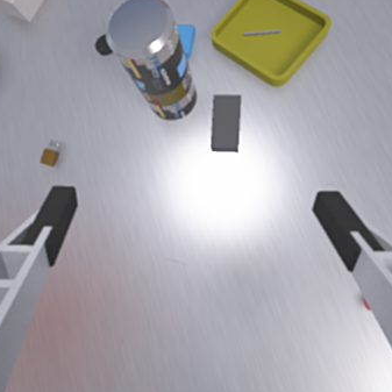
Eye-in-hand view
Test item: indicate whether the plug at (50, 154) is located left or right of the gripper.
Relative to my fingers, the plug at (50, 154) is on my left.
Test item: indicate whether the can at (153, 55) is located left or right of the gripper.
Relative to my fingers, the can at (153, 55) is on my left.
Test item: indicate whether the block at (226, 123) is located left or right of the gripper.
Relative to my fingers, the block at (226, 123) is on my right.
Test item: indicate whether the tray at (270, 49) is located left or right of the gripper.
Relative to my fingers, the tray at (270, 49) is on my right.
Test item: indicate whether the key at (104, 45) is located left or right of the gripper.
Relative to my fingers, the key at (104, 45) is on my left.
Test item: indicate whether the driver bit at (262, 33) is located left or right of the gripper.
Relative to my fingers, the driver bit at (262, 33) is on my right.
